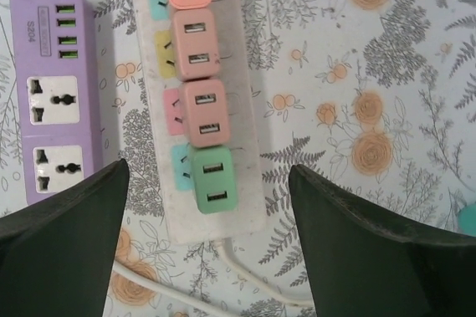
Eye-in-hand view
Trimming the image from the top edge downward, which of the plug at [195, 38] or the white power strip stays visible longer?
the white power strip
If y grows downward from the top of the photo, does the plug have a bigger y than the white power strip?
no
